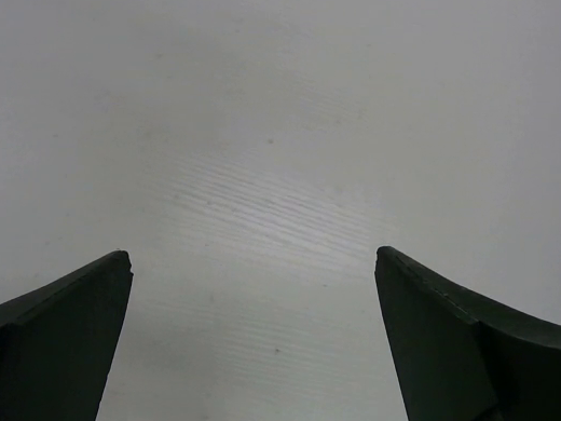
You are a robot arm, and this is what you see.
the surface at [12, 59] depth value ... 27.7 cm
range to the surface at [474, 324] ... 8.2 cm
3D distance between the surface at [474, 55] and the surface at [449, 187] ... 12.1 cm
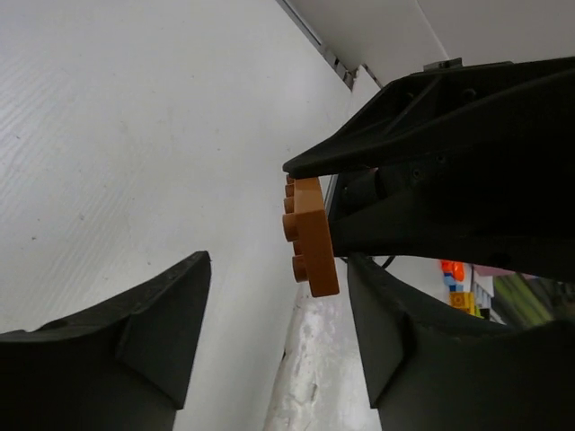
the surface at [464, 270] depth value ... 79.3 cm
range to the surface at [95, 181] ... 28.4 cm
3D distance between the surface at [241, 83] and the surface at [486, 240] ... 37.0 cm
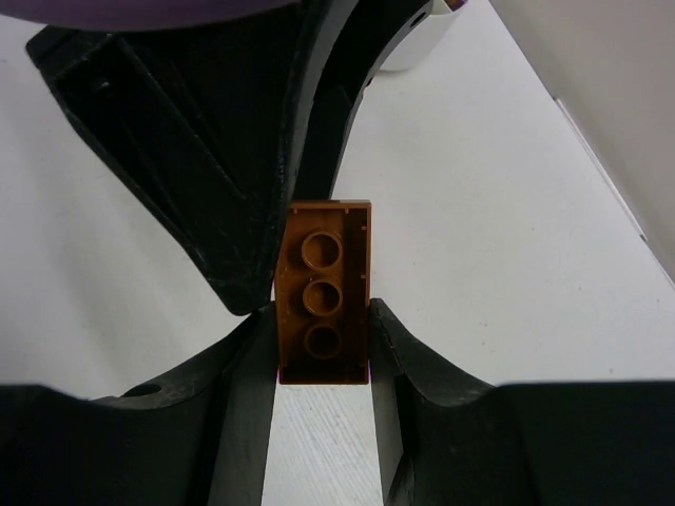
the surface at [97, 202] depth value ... 32.6 cm
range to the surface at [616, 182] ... 56.4 cm
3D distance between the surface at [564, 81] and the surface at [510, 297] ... 35.2 cm
